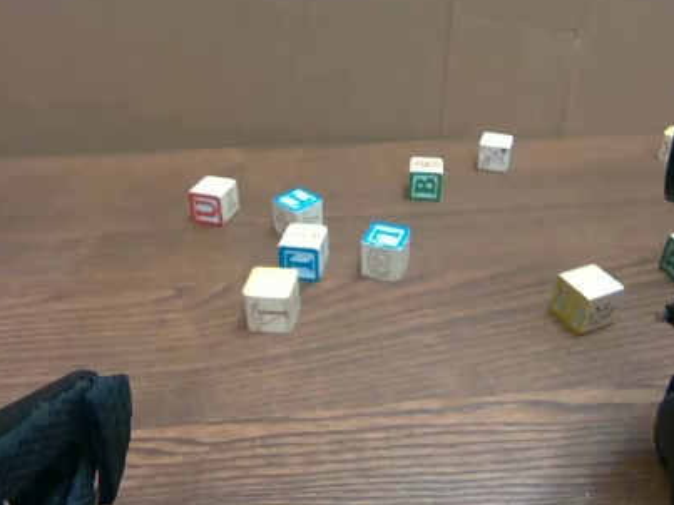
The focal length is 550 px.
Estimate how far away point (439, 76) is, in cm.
61.3
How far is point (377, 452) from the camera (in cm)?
27.5
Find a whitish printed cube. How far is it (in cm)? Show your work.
Pixel: (587, 295)
Endpoints: (558, 276), (610, 317)
Size in the image = √((610 − 558)² + (317 − 276)²) = 66 px
True size ≈ 4.3 cm
Distance from the camera = focal length × true size / size in the image = 550 × 4.3 / 66 = 35.8 cm
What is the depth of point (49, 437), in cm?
7.8
